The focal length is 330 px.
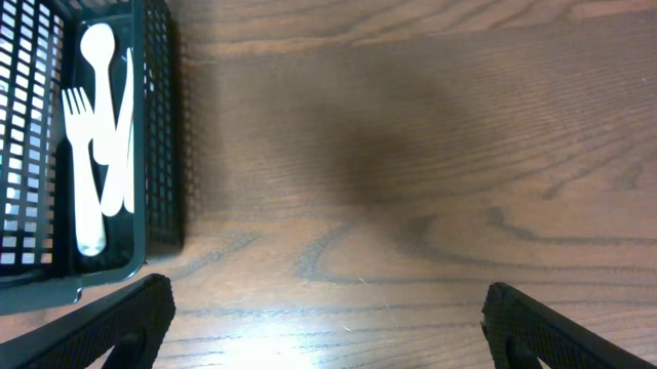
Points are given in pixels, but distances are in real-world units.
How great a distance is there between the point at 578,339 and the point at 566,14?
395 mm

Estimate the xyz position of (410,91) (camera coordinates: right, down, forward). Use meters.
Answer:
(0.082, -0.089, 0.323)

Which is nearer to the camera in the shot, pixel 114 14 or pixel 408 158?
pixel 408 158

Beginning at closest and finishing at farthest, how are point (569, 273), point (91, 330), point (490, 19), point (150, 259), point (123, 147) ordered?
point (91, 330) < point (150, 259) < point (569, 273) < point (123, 147) < point (490, 19)

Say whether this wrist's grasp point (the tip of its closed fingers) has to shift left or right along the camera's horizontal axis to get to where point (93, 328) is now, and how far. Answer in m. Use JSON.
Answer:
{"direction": "left", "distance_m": 0.047}

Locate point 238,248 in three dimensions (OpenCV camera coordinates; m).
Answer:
(-0.076, 0.058, 0.293)

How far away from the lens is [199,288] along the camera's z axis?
0.938 ft

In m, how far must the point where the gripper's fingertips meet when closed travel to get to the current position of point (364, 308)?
0.199

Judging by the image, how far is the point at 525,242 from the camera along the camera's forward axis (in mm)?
285

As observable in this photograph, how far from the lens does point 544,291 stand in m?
0.275

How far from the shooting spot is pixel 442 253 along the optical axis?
286 millimetres

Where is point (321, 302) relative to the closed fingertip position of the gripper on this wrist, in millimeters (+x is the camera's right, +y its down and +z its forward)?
(-3, 66, 185)

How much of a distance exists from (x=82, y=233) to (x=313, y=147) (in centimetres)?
21.9

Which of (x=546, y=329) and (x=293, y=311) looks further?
(x=293, y=311)

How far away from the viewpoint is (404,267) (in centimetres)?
28.4

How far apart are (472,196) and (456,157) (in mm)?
38

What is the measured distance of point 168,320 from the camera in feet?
0.316

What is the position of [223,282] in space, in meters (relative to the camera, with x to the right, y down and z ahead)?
(-0.088, 0.086, 0.287)

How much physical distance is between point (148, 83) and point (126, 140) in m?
0.077

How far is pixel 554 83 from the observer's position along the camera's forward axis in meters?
0.320

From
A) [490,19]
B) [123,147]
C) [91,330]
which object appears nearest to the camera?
[91,330]

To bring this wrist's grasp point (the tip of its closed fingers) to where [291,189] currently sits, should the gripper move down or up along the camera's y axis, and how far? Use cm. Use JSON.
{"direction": "up", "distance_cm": 2.9}

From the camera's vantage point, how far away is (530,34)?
1.095 ft

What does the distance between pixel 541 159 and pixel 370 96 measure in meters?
0.167

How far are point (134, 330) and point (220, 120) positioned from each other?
0.268 m

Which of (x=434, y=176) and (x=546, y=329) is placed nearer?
(x=546, y=329)

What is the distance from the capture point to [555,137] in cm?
30.7
